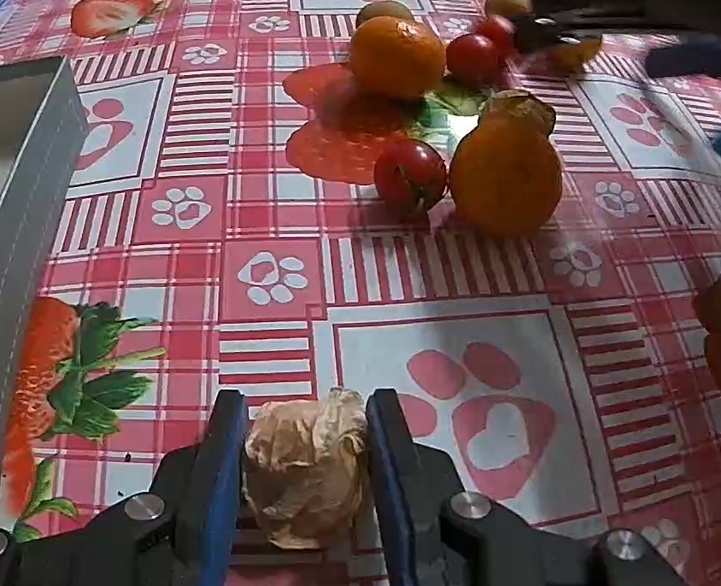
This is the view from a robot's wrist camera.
What depth does the camera see the point at (113, 418) at? Answer: 122 mm.
Need depth of the papery brown husked fruit located at (307, 476) from the camera. Answer: 101 mm.
Give me the depth of the white tray located at (8, 224). Answer: 117 mm.
Determine whether the point at (43, 566) is located at a distance greater than 30 mm from the camera. (Y/N) Answer: Y.
How far away from the viewer does the point at (356, 49) sit? Answer: 183 mm.
In terms of depth, which comes first from the camera: the point at (84, 119) or the point at (491, 133)? Answer: The point at (491, 133).
How far into the scene is the point at (36, 80), counting from the camera? Answer: 156 mm.
